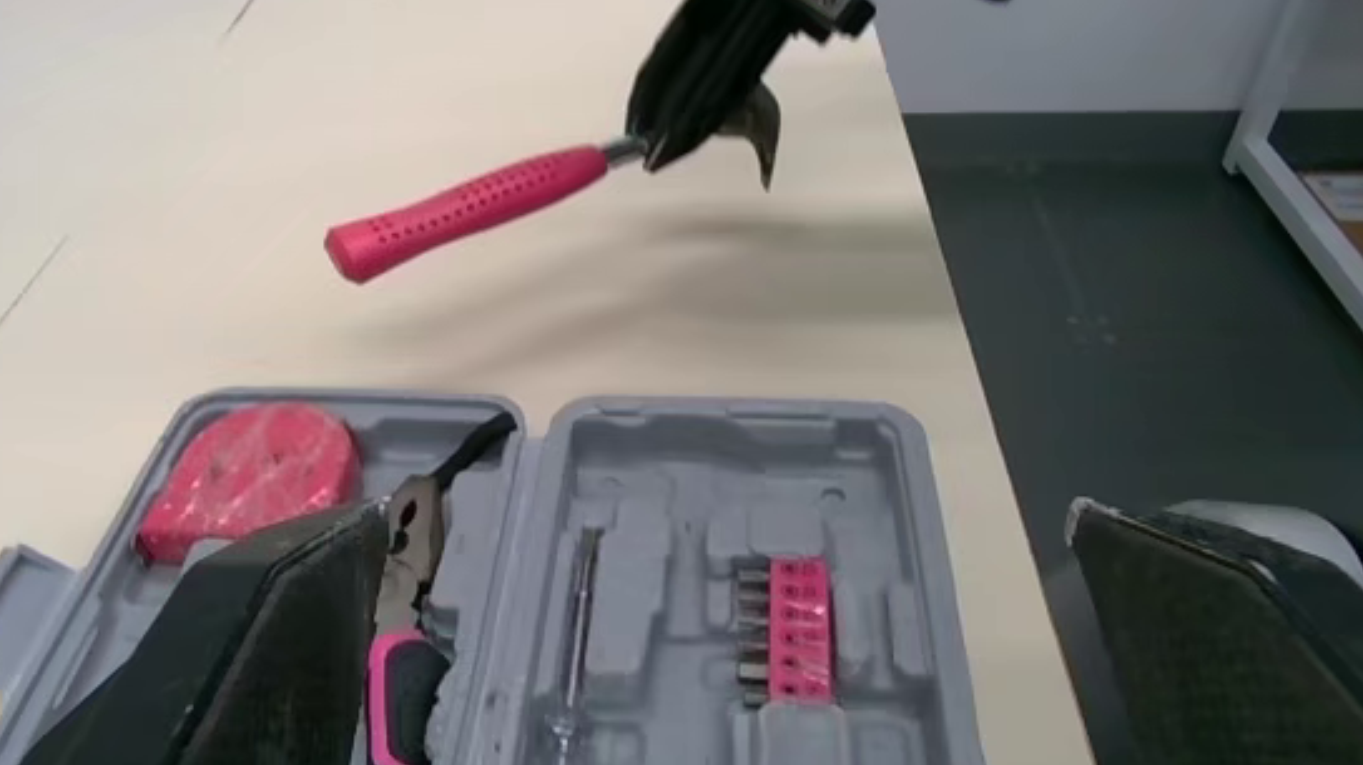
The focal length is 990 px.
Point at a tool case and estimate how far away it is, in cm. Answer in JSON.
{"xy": [704, 490], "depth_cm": 31.2}
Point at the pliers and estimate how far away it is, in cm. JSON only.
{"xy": [407, 665], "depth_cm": 26.1}
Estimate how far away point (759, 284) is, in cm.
39.6
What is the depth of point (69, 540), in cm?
31.5
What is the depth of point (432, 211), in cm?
33.4
